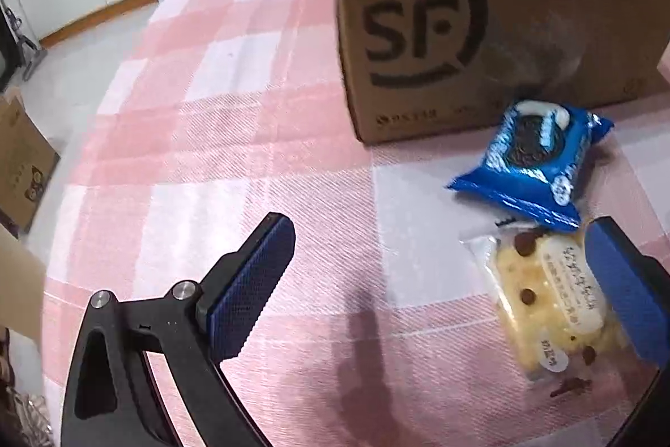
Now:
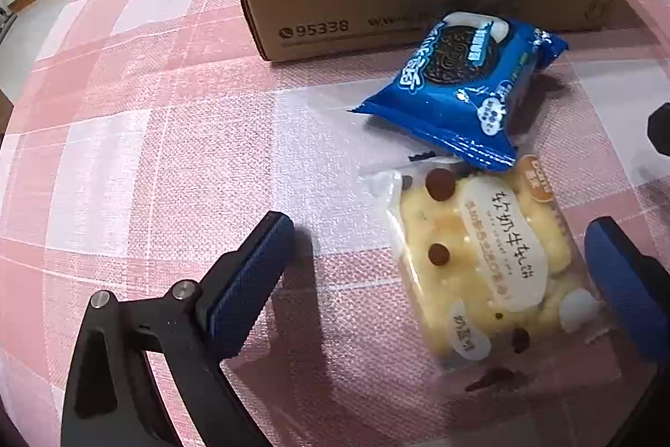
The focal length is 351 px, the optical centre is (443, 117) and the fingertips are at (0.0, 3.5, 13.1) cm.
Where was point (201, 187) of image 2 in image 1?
[310, 252]
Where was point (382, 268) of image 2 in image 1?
[480, 311]
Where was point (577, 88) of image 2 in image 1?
[619, 154]
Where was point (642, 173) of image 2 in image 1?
out of view
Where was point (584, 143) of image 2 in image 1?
[627, 201]
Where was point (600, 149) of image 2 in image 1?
[639, 204]
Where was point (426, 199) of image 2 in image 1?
[515, 255]
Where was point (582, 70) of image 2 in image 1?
[623, 137]
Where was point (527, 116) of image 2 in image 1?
[582, 182]
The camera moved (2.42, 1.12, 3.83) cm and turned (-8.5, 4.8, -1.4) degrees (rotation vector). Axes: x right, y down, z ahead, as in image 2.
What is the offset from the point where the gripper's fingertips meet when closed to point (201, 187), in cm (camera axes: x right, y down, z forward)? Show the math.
Same point in image 1: (310, 252)
Lens distortion: too large to triangulate
Estimated depth ≈ 12.3 cm
Right of the camera ≈ -10.5 cm
Down from the camera ≈ 3.1 cm
Offset = (right, down, depth) − fingertips = (-10.5, 3.1, 12.3) − (0.0, 3.5, 13.1) = (-10.5, -0.4, -0.8) cm
Would the fingertips close on that exact spot? no
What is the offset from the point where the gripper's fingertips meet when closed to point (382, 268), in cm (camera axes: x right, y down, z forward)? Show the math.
Same point in image 1: (480, 311)
Lens distortion: too large to triangulate
Estimated depth ≈ 11.8 cm
Right of the camera ≈ -2.2 cm
Down from the camera ≈ 5.5 cm
Offset = (right, down, depth) − fingertips = (-2.2, 5.5, 11.8) − (0.0, 3.5, 13.1) = (-2.2, 2.0, -1.3) cm
Would the fingertips close on that exact spot? maybe
